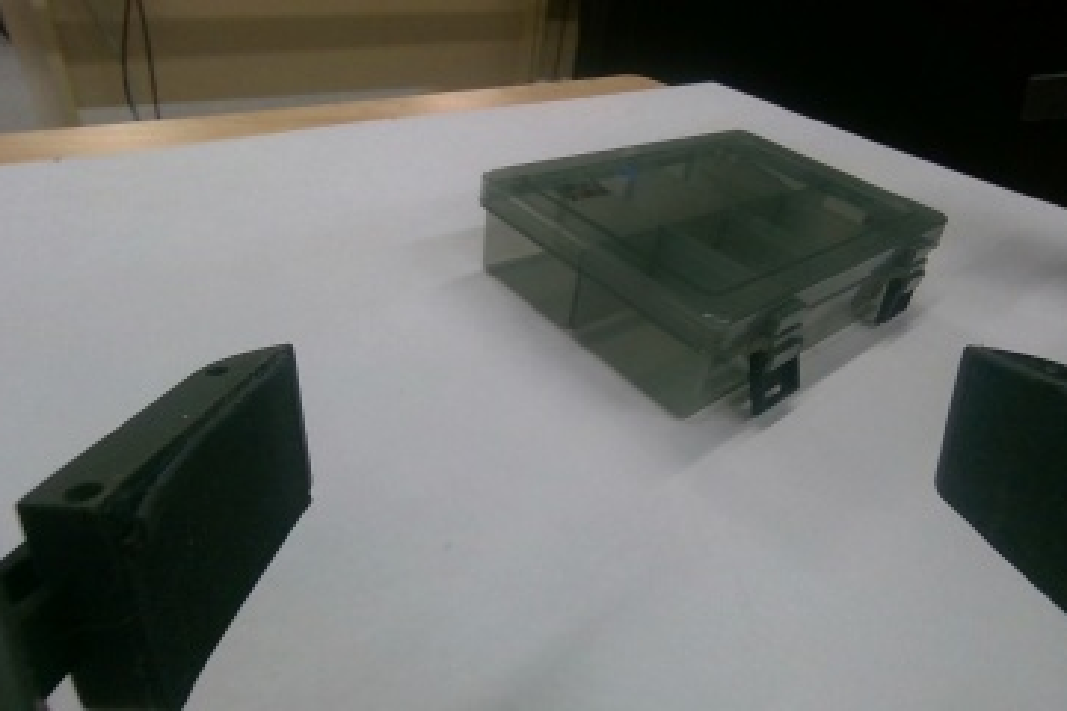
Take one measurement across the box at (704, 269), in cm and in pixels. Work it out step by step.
Physical size ≈ 17.4 cm
Opposite edges: (483, 178), (842, 327)
Size in pixels = sqrt((842 - 483)^2 + (327 - 178)^2) = 389 px
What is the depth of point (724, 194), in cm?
31.5
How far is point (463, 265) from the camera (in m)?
0.305
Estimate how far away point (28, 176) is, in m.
0.310
